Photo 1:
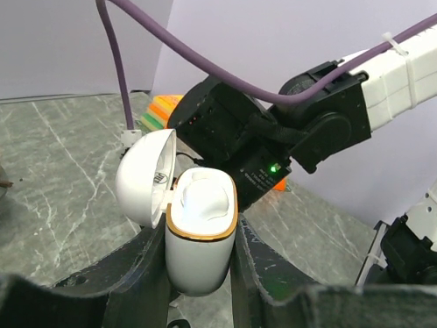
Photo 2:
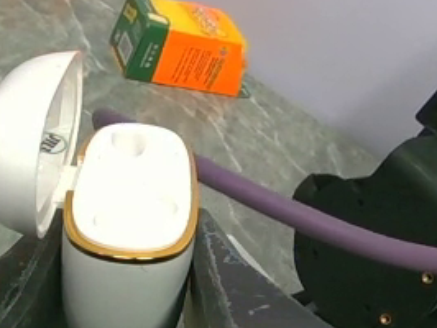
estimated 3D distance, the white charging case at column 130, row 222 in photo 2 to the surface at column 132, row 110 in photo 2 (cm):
51
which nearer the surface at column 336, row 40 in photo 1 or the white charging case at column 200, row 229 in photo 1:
white charging case at column 200, row 229 in photo 1
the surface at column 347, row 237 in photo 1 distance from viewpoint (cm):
66
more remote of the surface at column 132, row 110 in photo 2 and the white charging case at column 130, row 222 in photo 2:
surface at column 132, row 110 in photo 2
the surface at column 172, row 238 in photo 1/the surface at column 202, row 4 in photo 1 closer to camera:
surface at column 172, row 238 in photo 1
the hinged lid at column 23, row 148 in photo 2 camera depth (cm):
12
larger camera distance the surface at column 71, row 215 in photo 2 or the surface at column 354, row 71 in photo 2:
surface at column 354, row 71 in photo 2
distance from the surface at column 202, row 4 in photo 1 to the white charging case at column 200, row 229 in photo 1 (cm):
87
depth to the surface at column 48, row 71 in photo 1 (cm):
76
